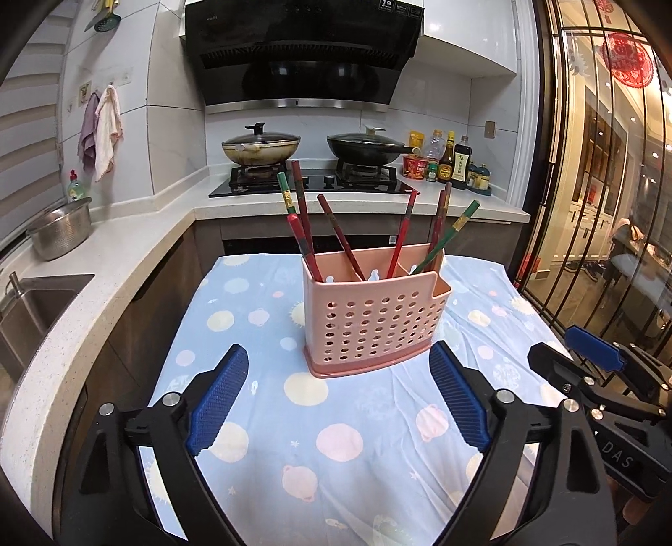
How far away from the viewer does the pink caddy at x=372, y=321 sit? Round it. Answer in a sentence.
The pink caddy at x=372, y=321 sits about 0.28 m away.
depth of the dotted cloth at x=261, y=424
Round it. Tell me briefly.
Roughly 0.24 m.
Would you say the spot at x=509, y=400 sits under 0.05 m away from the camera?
no
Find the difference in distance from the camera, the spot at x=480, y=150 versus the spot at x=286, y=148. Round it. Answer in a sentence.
I'd say 0.27 m.
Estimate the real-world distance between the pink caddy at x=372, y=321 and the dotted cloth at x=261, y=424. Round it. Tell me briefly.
0.17 m
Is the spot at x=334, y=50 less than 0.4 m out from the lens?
no
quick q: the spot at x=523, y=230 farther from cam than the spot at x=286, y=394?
yes
